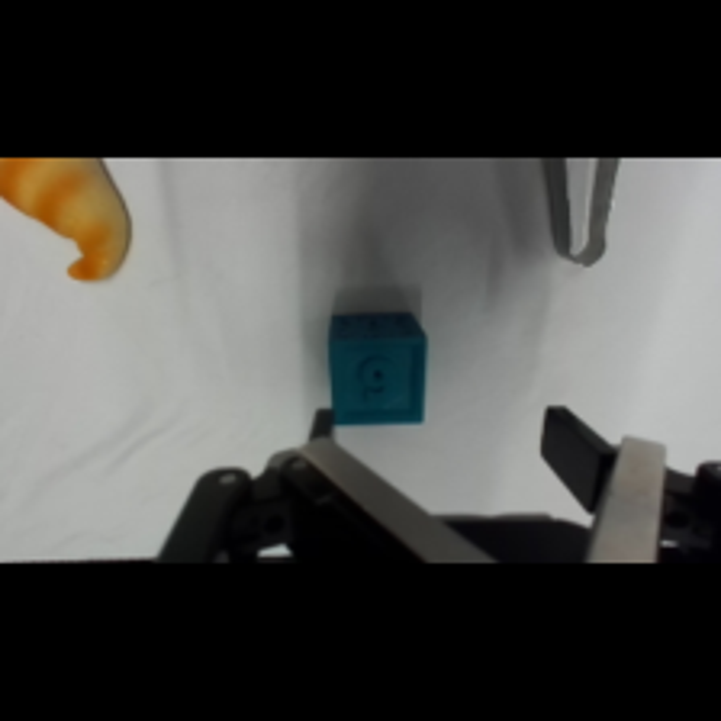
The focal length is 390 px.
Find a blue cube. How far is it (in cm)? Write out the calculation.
Position in the image: (378, 368)
Edge pixels: (329, 365), (423, 365)
Size in the image = 423 - 329 = 94 px
Real size ≈ 5.4 cm
Distance = focal length * real size / size in the image = 390 * 5.4 / 94 = 22.4 cm
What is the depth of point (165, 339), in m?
0.265
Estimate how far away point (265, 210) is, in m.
0.238
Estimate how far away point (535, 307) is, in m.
0.266
